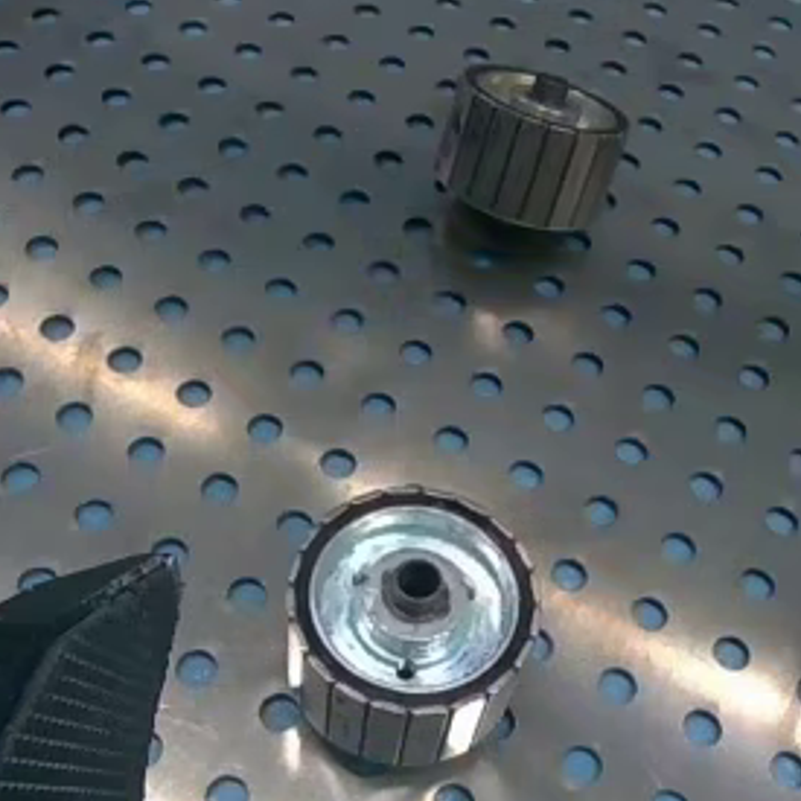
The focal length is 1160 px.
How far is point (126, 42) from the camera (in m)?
0.28
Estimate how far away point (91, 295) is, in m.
0.24
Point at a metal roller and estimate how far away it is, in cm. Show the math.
Position in the image: (531, 147)
Endpoints: (450, 122), (610, 175)
Size in the image = √((610 - 450)² + (175 - 122)²) = 169 px
Physical size ≈ 3.6 cm
Depth = focal length × physical size / size in the image = 1160 × 3.6 / 169 = 24.7 cm
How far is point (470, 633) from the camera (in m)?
0.18
